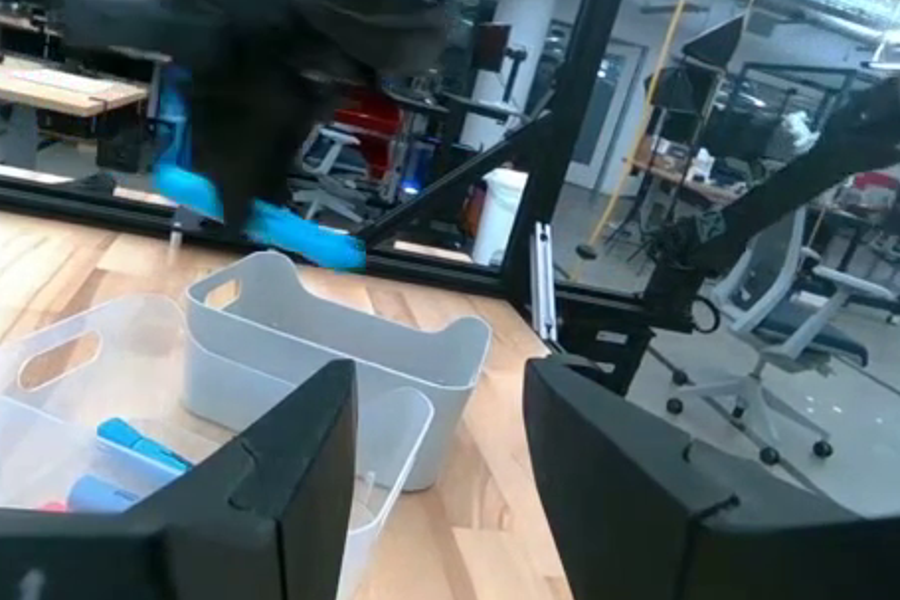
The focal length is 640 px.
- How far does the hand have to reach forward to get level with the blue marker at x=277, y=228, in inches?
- 8.1 inches or so.
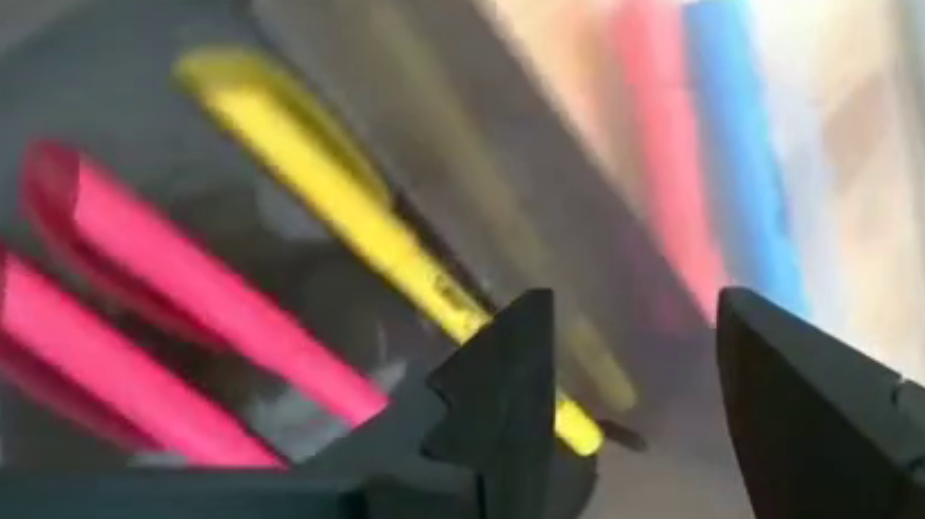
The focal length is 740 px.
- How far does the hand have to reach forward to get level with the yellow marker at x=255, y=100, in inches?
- 1.9 inches or so.
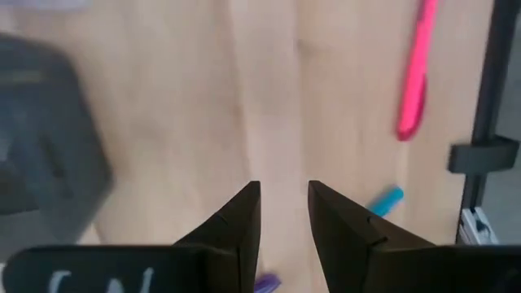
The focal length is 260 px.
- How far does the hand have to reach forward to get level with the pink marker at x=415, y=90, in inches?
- 4.5 inches or so.
